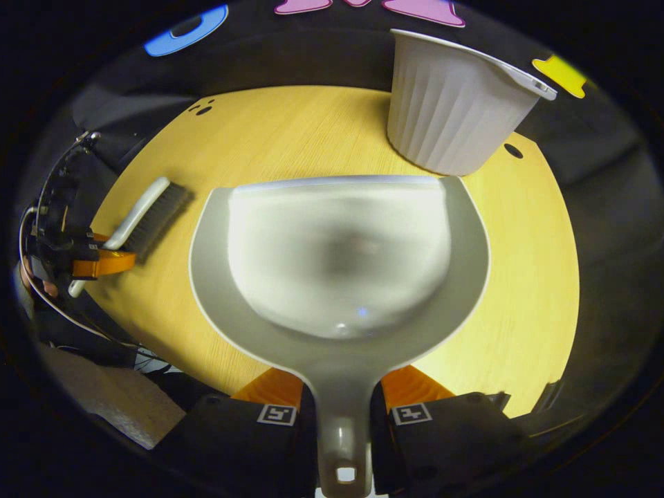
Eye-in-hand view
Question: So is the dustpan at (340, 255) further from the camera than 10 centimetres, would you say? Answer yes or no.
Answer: yes

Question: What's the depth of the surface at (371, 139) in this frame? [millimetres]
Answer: 362 millimetres

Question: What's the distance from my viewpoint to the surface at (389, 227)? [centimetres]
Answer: 16.9 centimetres

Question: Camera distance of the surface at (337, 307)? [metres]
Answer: 0.158 metres

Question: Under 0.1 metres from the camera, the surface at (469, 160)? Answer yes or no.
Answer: no

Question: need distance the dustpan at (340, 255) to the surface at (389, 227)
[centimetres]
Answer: 4.5 centimetres

